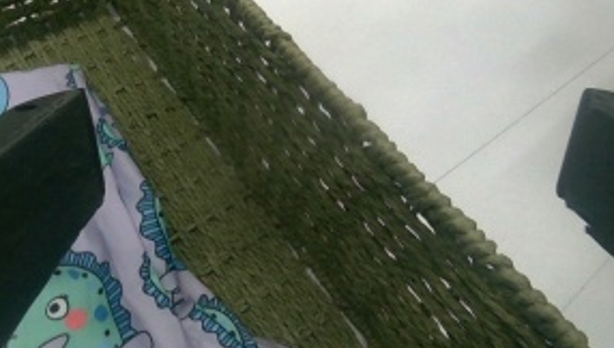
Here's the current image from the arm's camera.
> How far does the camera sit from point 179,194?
24.8 centimeters.
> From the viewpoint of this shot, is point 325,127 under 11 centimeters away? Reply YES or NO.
NO.
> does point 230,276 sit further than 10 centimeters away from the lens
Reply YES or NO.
YES.
